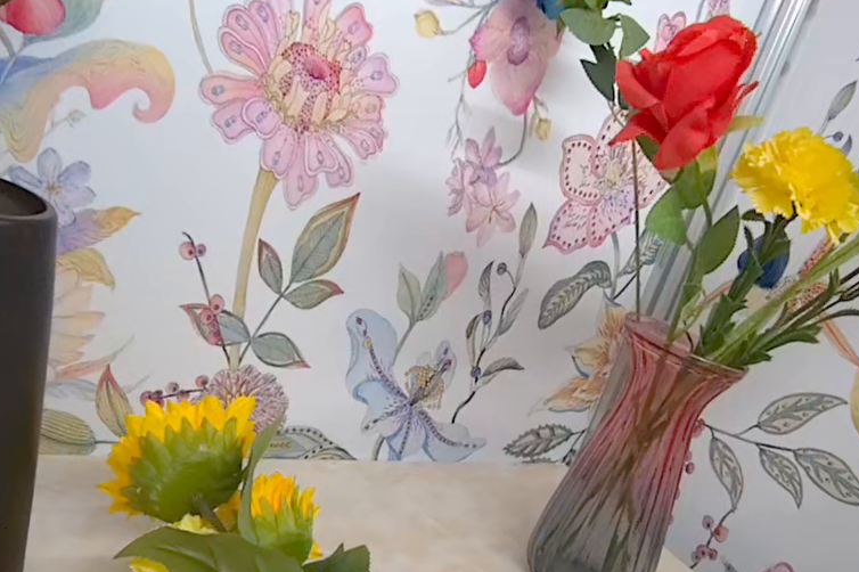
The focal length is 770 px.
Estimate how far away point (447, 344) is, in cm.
75.4
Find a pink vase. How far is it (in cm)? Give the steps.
Location: (611, 507)
Edges: (580, 451), (676, 495)
Size in the image = √((676 - 580)² + (495 - 451)²) = 106 px
True size ≈ 7.9 cm
Distance from the camera = focal length × true size / size in the image = 770 × 7.9 / 106 = 57.4 cm
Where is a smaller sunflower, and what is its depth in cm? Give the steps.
Location: (178, 460)
Edges: (109, 459), (247, 459)
Size in the image = 247 - 109 = 138 px
True size ≈ 7.8 cm
Distance from the camera = focal length × true size / size in the image = 770 × 7.8 / 138 = 43.5 cm
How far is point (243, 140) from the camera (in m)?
0.560
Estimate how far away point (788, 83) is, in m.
0.813
